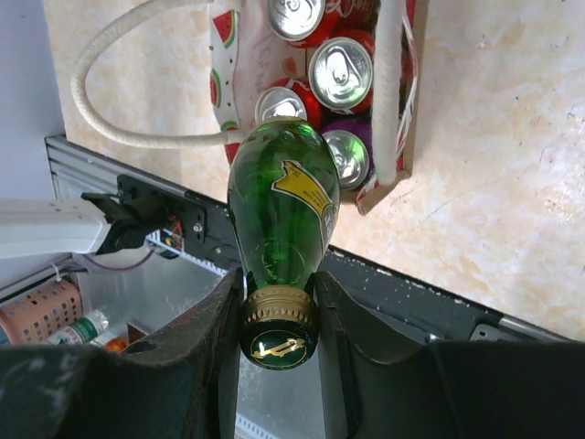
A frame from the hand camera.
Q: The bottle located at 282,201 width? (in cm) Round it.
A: 4 centimeters
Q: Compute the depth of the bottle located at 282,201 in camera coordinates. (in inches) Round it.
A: 6 inches
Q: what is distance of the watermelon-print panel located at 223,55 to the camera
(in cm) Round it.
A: 31 centimeters
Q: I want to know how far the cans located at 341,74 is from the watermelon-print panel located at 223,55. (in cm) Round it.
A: 10 centimeters
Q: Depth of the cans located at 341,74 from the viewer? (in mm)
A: 284 millimeters
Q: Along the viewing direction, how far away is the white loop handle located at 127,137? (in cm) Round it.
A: 27 centimeters
